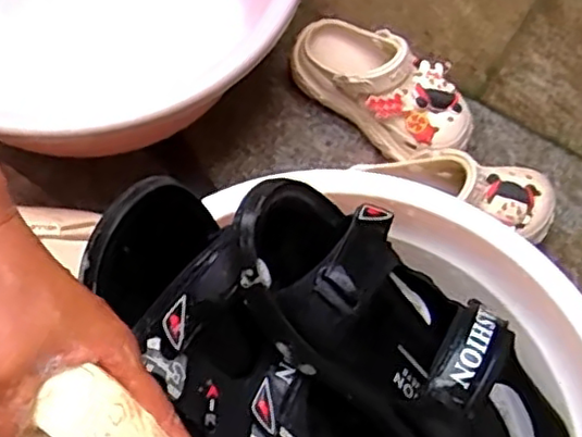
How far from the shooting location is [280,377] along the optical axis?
447mm

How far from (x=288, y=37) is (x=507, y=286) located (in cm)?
35.1

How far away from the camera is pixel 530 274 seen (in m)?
0.46

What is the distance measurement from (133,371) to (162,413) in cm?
2.6

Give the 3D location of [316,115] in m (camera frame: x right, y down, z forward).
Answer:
(0.022, -0.095, 0.648)

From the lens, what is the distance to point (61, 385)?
32.0 cm

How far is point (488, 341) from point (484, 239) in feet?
0.27

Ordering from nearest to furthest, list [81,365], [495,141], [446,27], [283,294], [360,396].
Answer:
[81,365] < [283,294] < [360,396] < [495,141] < [446,27]

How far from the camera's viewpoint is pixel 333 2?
71.2 centimetres

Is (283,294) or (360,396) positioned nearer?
(283,294)

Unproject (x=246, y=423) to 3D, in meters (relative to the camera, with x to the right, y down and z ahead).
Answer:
(-0.028, 0.128, 0.439)

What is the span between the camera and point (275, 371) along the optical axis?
0.45 m

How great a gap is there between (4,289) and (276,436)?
20.5 cm

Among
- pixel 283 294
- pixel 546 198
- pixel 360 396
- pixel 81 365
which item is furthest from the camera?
pixel 546 198

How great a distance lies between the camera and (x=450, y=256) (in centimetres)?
49.4

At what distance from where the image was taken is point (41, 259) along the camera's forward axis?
333 mm

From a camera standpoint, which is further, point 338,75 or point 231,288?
point 338,75

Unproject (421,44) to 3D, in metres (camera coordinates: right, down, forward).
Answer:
(0.126, -0.169, 0.687)

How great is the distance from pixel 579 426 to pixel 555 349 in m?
0.05

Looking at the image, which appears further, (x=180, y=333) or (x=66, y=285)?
(x=180, y=333)

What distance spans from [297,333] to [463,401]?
10.1 centimetres

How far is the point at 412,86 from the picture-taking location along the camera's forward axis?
59.2 cm

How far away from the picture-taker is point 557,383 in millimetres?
463
